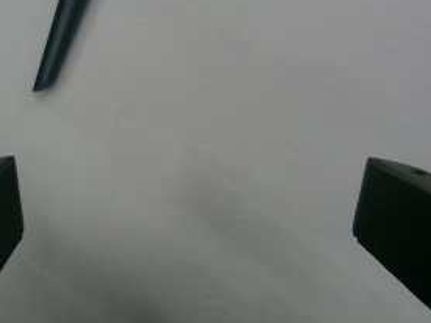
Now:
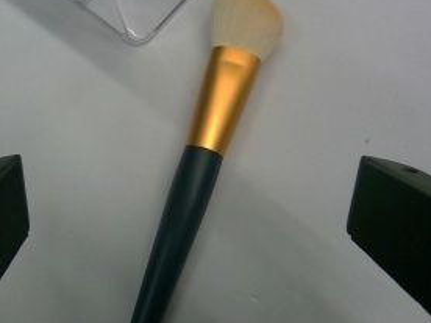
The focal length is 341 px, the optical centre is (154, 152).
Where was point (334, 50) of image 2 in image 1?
out of view
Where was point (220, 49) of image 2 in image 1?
out of view
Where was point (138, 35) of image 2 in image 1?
out of view
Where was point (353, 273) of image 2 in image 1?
[218, 3]
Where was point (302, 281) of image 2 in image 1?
[180, 12]
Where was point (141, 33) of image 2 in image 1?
out of view
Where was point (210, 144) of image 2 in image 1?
out of view
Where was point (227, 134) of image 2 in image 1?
out of view
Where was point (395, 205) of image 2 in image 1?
on the gripper
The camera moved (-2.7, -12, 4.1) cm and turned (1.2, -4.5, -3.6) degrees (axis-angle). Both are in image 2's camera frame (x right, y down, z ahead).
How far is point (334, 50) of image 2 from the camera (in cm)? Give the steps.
Match in image 1: out of view, so can't triangulate
Estimated depth: about 15.6 cm
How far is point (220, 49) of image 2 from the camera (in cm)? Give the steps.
Match in image 1: out of view, so can't triangulate
Estimated depth: about 14.8 cm
